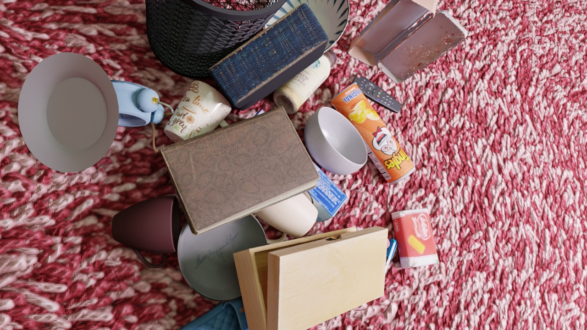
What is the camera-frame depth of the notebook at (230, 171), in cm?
66.1
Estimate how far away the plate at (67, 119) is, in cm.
61.8
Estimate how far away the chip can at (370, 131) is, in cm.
85.2
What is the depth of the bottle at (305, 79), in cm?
82.8
